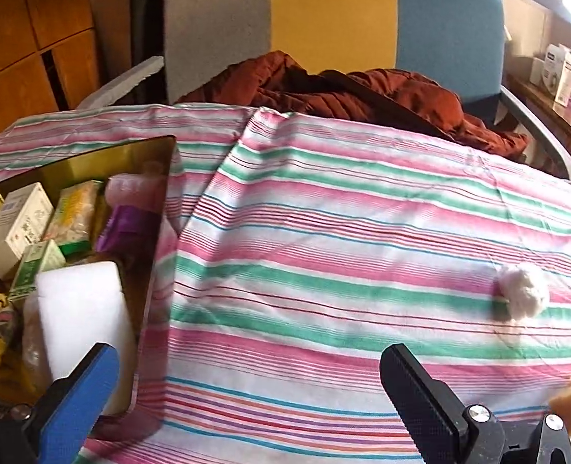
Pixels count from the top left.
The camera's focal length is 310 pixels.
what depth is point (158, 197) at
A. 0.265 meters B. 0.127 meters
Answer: A
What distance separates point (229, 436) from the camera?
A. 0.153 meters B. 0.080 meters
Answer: A
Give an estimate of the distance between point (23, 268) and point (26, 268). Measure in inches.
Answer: 0.1 inches
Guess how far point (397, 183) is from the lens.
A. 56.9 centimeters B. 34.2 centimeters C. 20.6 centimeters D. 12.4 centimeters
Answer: B
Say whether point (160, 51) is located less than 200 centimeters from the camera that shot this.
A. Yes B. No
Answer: A
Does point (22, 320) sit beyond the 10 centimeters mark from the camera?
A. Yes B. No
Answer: A
